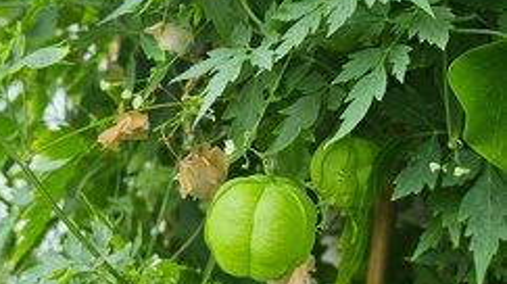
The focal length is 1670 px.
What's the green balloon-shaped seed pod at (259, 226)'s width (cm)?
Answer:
About 3.1 centimetres across.
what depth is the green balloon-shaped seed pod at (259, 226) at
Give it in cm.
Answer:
I'd estimate 46.2 centimetres.
